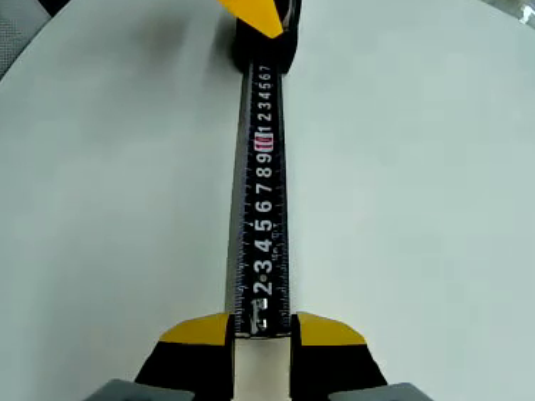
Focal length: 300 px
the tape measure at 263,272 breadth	2 centimeters
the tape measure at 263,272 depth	12 centimeters
